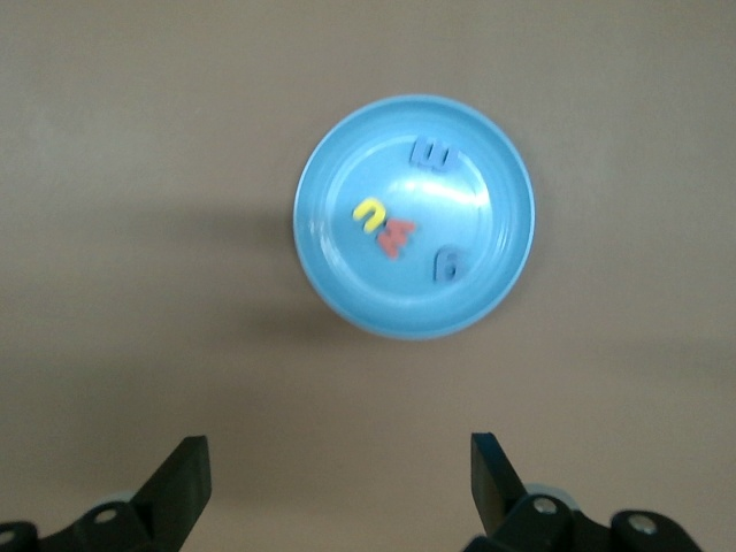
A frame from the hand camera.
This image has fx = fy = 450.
<question>How much distance separates the camera from the spot at pixel (347, 327), in inches? Tell me briefly.</question>
<answer>16.0 inches.</answer>
<question>From the camera's point of view, is the spot at pixel (336, 506) or the spot at pixel (651, 262) farther away? Answer in a sentence.</question>
<answer>I think the spot at pixel (336, 506).</answer>
<question>Say the depth of the spot at pixel (159, 130). (Unit: inches) Tell me briefly.</question>
<answer>Somewhere near 15.2 inches.</answer>
